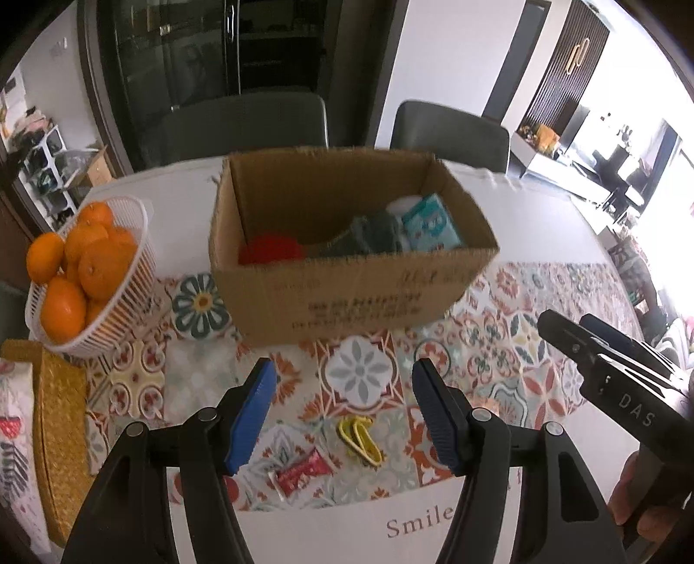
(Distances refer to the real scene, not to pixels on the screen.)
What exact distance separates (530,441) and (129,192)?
0.658 metres

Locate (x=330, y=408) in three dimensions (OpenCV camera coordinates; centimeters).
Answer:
(-1.5, 12.1, 26.8)

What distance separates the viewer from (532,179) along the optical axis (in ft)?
6.602

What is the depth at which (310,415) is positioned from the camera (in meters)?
0.261

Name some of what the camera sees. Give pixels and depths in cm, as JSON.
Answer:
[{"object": "cardboard box", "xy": [347, 278], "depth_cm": 19.0}, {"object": "orange basket", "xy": [129, 280], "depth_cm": 22.8}]

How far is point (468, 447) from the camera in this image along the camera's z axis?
0.211 ft

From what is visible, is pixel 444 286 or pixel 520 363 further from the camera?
pixel 520 363

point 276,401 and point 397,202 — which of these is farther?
point 397,202

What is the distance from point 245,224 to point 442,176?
0.241 m

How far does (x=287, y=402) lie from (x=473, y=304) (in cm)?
28.5

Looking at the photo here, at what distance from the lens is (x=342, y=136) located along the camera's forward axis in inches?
58.03

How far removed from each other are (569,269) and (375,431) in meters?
0.550

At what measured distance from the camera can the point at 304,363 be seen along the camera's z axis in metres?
0.288

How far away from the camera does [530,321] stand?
1.171 ft

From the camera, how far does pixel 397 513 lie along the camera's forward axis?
8.42 inches

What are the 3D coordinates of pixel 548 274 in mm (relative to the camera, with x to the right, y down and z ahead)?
(410, -42, 420)

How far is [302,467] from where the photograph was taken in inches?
8.59
